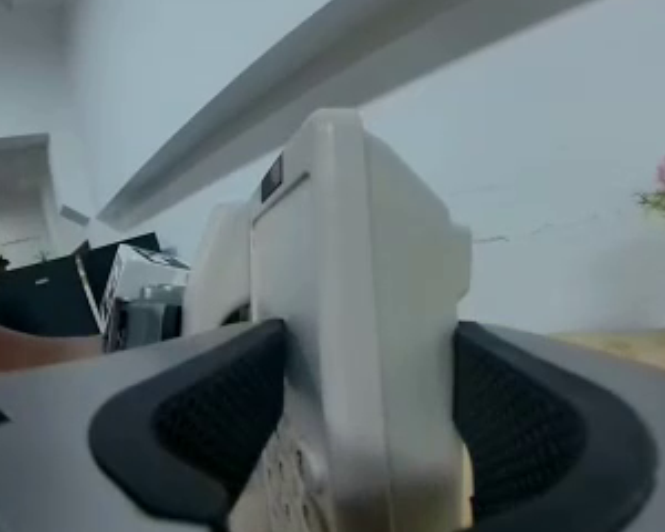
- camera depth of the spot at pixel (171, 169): 145.8 cm
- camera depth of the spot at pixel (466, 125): 55.5 cm
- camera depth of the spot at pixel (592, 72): 37.6 cm
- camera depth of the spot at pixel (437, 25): 50.2 cm
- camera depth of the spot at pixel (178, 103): 90.9 cm
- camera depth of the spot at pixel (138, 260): 26.9 cm
